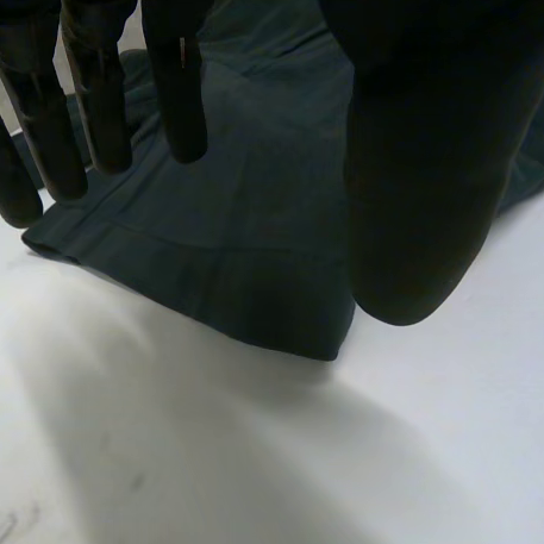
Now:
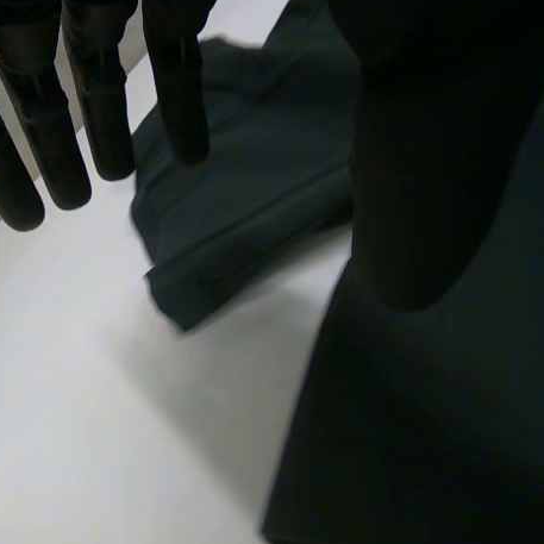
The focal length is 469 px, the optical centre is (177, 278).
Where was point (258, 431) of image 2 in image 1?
[187, 336]
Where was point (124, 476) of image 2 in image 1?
[39, 366]
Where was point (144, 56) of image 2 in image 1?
hidden
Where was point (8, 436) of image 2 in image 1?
out of view
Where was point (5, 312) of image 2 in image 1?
out of view
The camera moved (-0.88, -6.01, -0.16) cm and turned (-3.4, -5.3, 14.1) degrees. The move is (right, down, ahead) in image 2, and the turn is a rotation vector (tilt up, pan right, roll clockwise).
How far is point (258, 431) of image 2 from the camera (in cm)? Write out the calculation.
In image 1: (187, 336)
Lens distortion: small
Corrected for the turn = (187, 336) rotated by (3.4, 5.3, -14.1) degrees = (241, 299)
Parallax in y = 299 - 431 = -132 px
Pixels from centre = 299 - 278 = 21 px
Depth = (focal length × move down - pixels from centre × move ahead) / parallax = (469 × (-6.01) - 21 × (-0.16)) / (-132) = (-2818.69 - (-3.36)) / (-132) = -2815.33 / (-132) = 21.3 cm
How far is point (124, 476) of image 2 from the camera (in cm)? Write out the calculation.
In image 1: (39, 366)
Lens distortion: small
Corrected for the turn = (39, 366) rotated by (3.4, 5.3, -14.1) degrees = (107, 361)
Parallax in y = 361 - 476 = -115 px
Pixels from centre = 361 - 278 = 83 px
Depth = (focal length × move down - pixels from centre × move ahead) / parallax = (469 × (-6.01) - 83 × (-0.16)) / (-115) = (-2818.69 - (-13.28)) / (-115) = -2805.41 / (-115) = 24.4 cm
